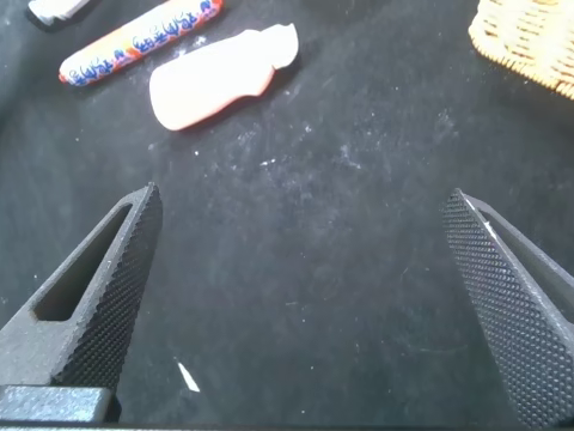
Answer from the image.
Query: Check: the point at (521, 196) nearer than 0.12 m to camera? Return a boolean.
Result: false
Query: Estimate the camera's range to the point at (209, 28). Tell me briefly.
Result: Maybe 0.342 m.
Query: Estimate the distance from the camera to the point at (176, 266). Tell me briefly.
Result: Close to 0.266 m.
Query: I'm trying to figure out if the point at (563, 252) or the point at (333, 189) is closer to the camera. Which? Tell me briefly.
Result: The point at (563, 252) is nearer the lens.
Query: So how far away from us is the point at (138, 207) in this picture? Tell me briefly.
Result: Roughly 0.112 m.
Query: what is distance of the point at (429, 259) to the camera
Tell me briefly.
Result: Approximately 0.214 m.
Query: Between the point at (521, 196) and the point at (429, 259), what's the distance? Tell me briefly.
Result: Approximately 0.058 m.
